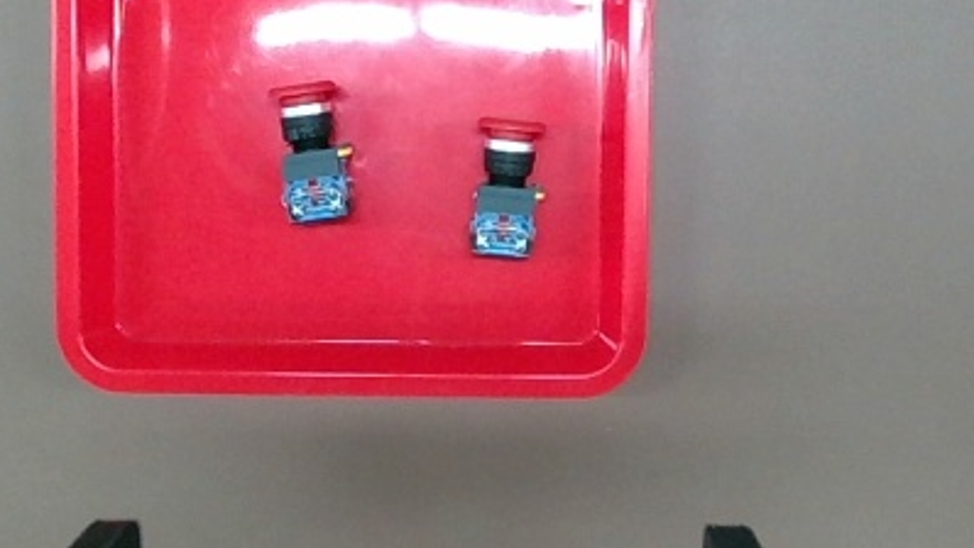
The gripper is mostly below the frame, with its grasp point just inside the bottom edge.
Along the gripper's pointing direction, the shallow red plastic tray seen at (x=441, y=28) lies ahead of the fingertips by 0.399 metres.
